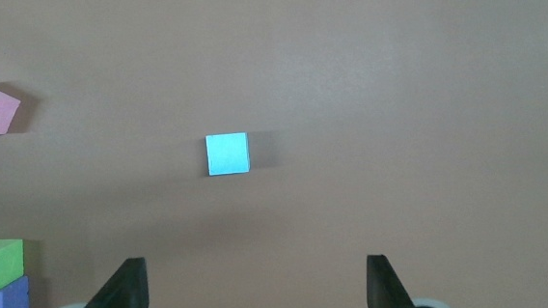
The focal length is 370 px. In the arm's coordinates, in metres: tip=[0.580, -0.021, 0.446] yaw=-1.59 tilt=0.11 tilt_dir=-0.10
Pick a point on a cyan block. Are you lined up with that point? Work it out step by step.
Cyan block: pixel (228, 150)
Where the gripper would land: (271, 159)
Offset right in the picture ~ -0.063 m
Offset up in the picture ~ 0.021 m
Picture right, in the arm's axes = (cos(yaw), sin(yaw)) = (cos(-1.59), sin(-1.59)) = (-0.019, -1.000)
Picture up, in the arm's axes = (-sin(yaw), cos(yaw)) = (1.000, -0.019)
Move = offset right * picture right + offset up * picture up = -0.063 * (-0.019, -1.000) + 0.021 * (1.000, -0.019) = (0.022, 0.063) m
Goal = tip + move = (0.580, -0.021) + (0.022, 0.063) = (0.602, 0.042) m
Distance to move = sqrt(0.022**2 + 0.063**2) = 0.067 m
Lined up (within 0.02 m)? 0.067 >= 0.02, so no
